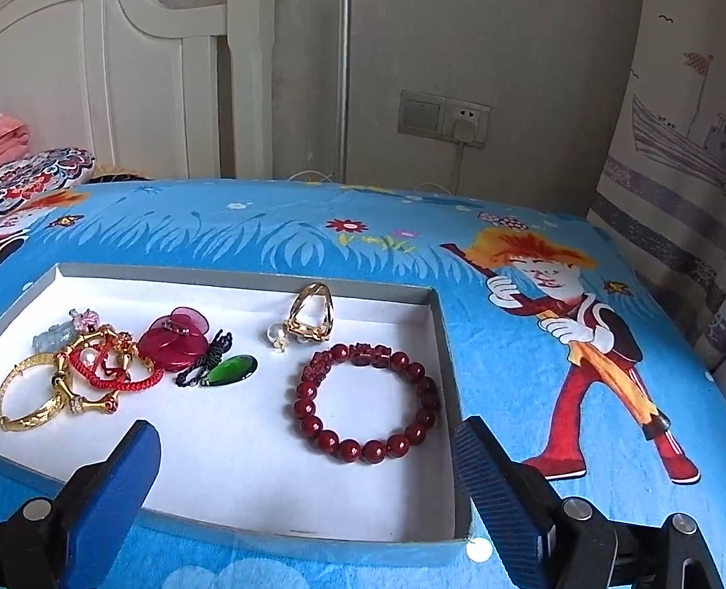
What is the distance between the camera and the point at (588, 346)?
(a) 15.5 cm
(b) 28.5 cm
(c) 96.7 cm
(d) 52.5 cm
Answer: b
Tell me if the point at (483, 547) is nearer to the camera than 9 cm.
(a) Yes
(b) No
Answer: b
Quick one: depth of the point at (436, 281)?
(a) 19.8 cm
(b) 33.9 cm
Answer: b
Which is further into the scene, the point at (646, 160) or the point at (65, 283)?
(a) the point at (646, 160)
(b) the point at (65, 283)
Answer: a
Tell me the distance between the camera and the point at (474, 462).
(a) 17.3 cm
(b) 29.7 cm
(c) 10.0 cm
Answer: c
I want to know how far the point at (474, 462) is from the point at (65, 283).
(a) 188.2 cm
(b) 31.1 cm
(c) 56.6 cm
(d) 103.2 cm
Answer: b
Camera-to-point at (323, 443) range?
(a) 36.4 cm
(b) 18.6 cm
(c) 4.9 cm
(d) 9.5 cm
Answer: b
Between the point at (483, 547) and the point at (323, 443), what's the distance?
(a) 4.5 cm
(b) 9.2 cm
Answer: b
